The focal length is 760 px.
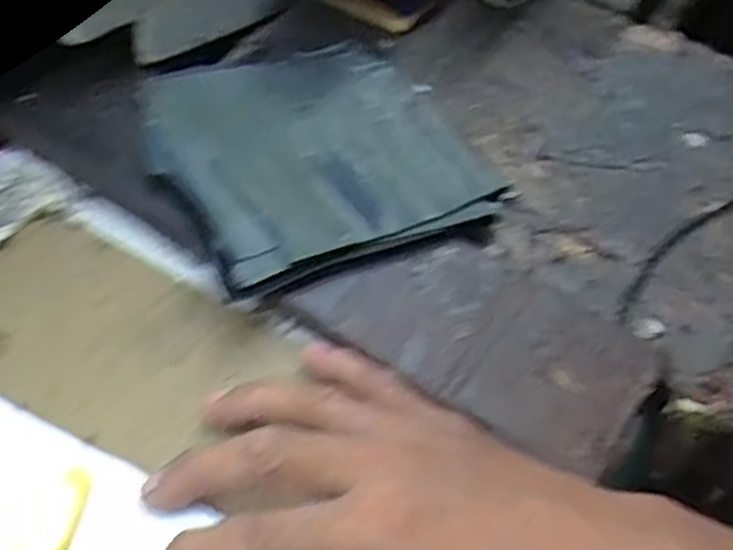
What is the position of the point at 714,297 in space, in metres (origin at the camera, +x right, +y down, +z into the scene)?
(0.172, 0.011, 0.375)

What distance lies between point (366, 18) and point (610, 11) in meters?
0.167

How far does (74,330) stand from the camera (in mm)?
344

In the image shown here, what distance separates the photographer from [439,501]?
9.69 inches

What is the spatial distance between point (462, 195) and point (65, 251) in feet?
0.649

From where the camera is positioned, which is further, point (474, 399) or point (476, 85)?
point (476, 85)

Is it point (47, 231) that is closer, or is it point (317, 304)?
point (317, 304)

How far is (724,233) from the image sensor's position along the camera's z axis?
39.6 centimetres

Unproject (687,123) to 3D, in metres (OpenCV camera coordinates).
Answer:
(0.186, -0.088, 0.442)

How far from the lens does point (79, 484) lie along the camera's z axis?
288 mm

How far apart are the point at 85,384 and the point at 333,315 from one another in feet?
0.363

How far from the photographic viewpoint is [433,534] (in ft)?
0.784

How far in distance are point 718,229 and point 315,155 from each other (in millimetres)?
214

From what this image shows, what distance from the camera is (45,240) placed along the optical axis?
37.9 cm

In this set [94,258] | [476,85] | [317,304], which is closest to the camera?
[317,304]

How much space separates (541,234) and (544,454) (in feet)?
0.440

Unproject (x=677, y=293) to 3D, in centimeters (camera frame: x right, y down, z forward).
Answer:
(15.3, 0.9, 37.3)

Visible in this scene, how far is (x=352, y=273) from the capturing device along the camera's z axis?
34.5 cm

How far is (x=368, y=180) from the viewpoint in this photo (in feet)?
1.223

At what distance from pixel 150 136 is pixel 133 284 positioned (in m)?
0.079

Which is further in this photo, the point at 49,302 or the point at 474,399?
the point at 49,302

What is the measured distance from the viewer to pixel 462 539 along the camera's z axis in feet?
0.784

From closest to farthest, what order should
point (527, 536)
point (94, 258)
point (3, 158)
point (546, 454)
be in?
point (527, 536) < point (546, 454) < point (94, 258) < point (3, 158)
